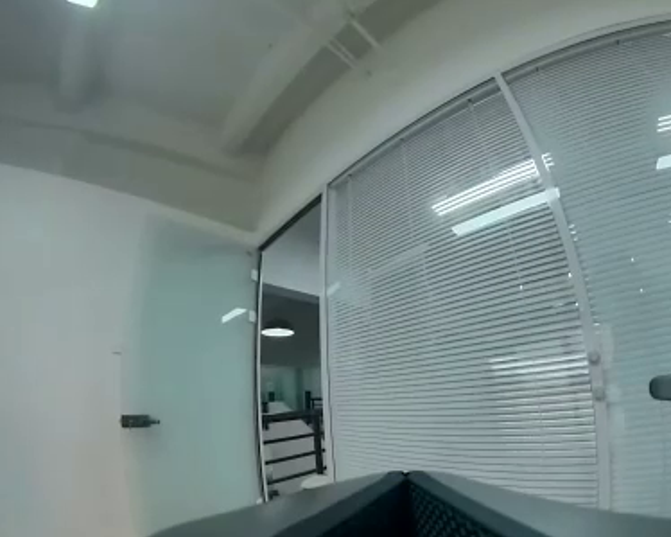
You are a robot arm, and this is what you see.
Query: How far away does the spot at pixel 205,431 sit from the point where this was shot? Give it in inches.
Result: Approx. 61.2 inches
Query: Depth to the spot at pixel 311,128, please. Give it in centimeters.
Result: Approx. 217.3 centimeters
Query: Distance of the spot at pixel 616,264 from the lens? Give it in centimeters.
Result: Approx. 51.6 centimeters
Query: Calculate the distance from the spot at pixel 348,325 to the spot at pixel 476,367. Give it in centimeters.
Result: Approx. 63.7 centimeters
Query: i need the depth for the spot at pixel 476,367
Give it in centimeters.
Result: Approx. 75.8 centimeters
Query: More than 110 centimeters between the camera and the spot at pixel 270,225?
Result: Yes
